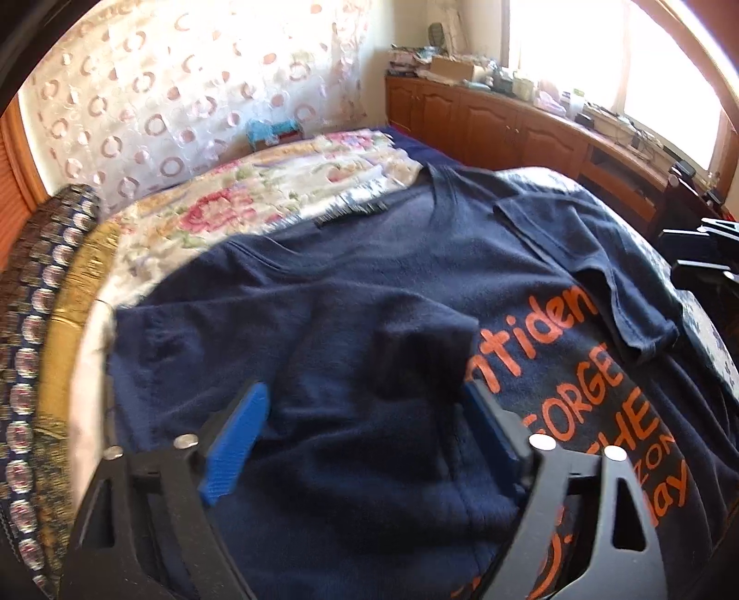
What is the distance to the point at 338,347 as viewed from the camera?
0.131 metres

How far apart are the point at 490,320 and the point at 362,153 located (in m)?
1.018

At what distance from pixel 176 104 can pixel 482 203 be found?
1.801 meters

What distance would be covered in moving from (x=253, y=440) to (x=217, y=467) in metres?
0.026

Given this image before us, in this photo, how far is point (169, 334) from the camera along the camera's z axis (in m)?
0.144

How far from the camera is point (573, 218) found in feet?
0.626

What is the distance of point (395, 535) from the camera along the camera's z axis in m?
0.082

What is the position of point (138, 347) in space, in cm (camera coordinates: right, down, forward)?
(-13.9, 2.2, 13.8)

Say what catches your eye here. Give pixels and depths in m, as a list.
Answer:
- T-shirt (351, 333): 0.134 m
- floral cover (259, 203): 0.766 m

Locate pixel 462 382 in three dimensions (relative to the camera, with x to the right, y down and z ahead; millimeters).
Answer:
(41, 29, 109)

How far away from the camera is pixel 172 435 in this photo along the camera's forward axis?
99mm

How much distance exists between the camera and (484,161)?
129.2 cm

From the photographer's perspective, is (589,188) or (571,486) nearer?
(571,486)

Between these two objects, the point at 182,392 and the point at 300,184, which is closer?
the point at 182,392

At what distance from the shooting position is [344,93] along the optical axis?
4.922 feet

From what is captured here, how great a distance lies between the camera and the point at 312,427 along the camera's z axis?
10.8 centimetres

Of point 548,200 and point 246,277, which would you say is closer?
point 246,277

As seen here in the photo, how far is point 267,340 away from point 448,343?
0.088 meters
